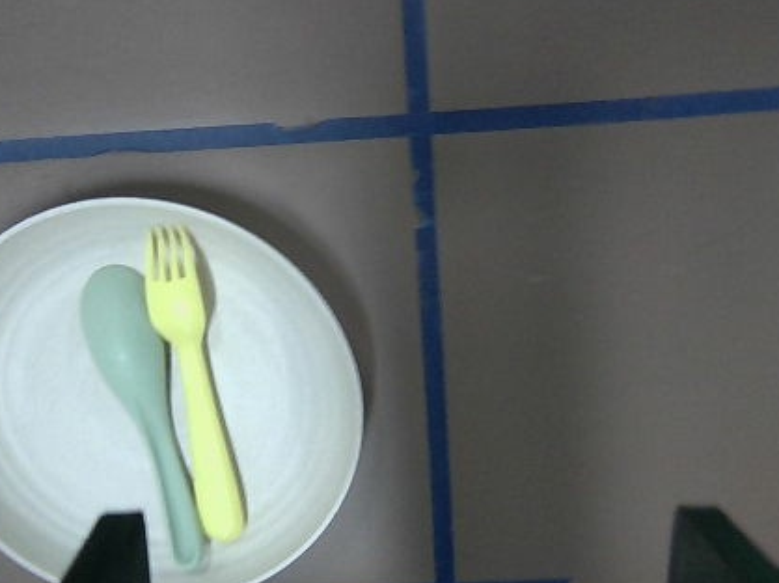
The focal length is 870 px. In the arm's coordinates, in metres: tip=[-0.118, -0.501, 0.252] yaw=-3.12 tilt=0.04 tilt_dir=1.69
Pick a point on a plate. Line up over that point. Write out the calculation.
Plate: at (13, 418)
Where the gripper would land: (379, 269)
Offset right in the picture ≈ -0.176 m
Offset up in the picture ≈ -0.069 m
Picture right, in the arm's axes = (cos(yaw), sin(yaw)) = (cos(-3.12), sin(-3.12)) = (-1.000, -0.022)
Picture up, in the arm's axes = (-sin(yaw), cos(yaw)) = (0.022, -1.000)
Move = offset right · picture right + offset up · picture up = -0.176 · (-1.000, -0.022) + (-0.069) · (0.022, -1.000) = (0.174, 0.073) m
Goal = tip + move = (-0.118, -0.501) + (0.174, 0.073) = (0.056, -0.428) m
Length of the move = √(0.174² + 0.073²) = 0.189 m
Lined up to begin with (within 0.02 m)? 0.189 ≥ 0.02, so no
